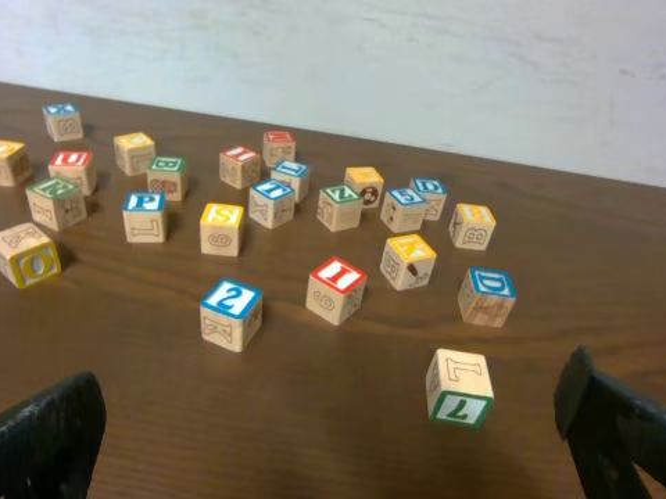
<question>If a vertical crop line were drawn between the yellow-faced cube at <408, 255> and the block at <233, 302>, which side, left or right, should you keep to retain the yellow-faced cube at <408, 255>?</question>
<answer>right</answer>
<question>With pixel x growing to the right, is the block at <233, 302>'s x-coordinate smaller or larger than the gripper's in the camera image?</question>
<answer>smaller</answer>
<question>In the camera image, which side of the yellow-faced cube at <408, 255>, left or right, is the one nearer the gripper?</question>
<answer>left</answer>
